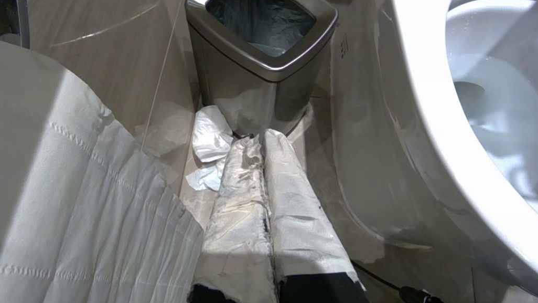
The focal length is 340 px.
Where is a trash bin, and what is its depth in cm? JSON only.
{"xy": [261, 22], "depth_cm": 64.1}
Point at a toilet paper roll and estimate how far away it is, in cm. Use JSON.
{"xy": [47, 233], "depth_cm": 11.6}
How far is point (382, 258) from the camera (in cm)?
68.3
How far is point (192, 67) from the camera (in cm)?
72.3
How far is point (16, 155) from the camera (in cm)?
10.4
